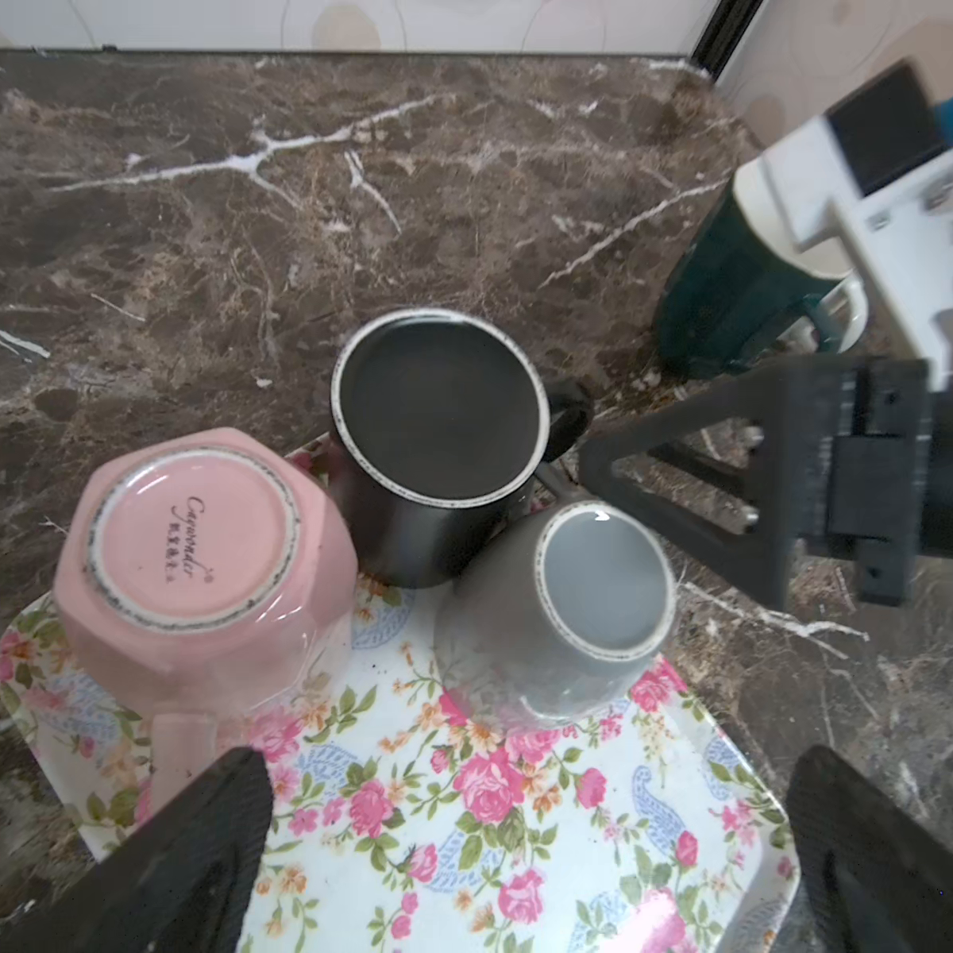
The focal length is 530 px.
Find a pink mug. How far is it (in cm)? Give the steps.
Position in the image: (194, 561)
Edges: (139, 450), (268, 707)
Size in pixels = √((268 - 139)² + (707 - 450)²) = 288 px
Physical size ≈ 7.4 cm
Distance = focal length · physical size / size in pixels = 530 · 7.4 / 288 = 13.6 cm
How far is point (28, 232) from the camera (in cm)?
27.1
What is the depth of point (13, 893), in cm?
18.0
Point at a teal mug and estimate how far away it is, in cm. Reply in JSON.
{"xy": [722, 304], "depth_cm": 31.8}
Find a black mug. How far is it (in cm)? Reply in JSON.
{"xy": [440, 422], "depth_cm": 19.0}
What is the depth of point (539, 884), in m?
0.226
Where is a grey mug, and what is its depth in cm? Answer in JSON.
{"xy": [565, 610], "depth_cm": 16.9}
